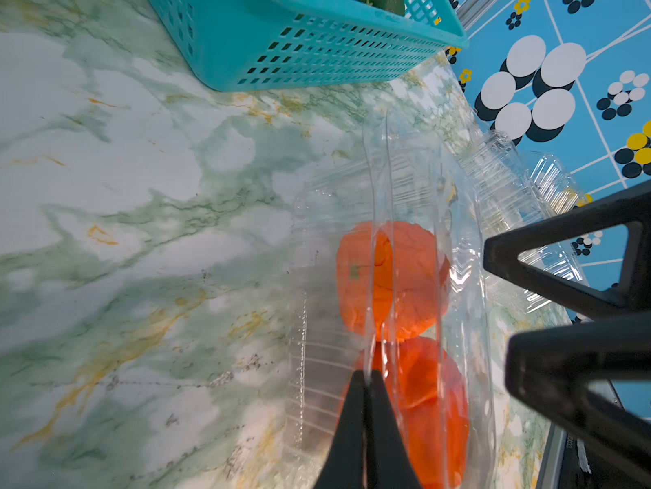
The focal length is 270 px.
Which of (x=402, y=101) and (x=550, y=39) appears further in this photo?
(x=550, y=39)

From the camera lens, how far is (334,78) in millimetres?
268

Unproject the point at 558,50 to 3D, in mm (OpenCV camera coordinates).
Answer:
(495, -388, 504)

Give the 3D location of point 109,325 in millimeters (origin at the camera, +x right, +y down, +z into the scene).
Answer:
(-95, 33, 139)

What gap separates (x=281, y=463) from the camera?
0.158m

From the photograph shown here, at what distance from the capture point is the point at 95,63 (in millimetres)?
170

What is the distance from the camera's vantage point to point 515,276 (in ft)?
0.401

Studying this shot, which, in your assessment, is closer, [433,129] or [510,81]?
[433,129]

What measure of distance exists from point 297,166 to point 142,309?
141 mm

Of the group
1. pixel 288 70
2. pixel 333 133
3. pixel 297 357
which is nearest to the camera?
pixel 297 357

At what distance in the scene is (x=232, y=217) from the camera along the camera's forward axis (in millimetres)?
187

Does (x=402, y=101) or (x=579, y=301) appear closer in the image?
(x=579, y=301)

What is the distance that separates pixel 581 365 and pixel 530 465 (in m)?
0.345

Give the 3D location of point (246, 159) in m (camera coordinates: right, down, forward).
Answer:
(-0.056, -0.058, 0.206)

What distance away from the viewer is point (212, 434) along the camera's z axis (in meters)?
0.147

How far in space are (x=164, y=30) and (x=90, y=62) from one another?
58 mm

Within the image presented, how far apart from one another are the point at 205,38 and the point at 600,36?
72.1cm

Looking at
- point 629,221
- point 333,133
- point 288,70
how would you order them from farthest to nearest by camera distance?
point 333,133 > point 288,70 > point 629,221

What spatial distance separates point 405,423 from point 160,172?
179mm

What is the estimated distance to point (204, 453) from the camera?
143mm

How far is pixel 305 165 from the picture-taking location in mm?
239

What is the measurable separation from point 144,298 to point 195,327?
27 millimetres

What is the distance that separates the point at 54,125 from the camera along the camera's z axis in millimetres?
151
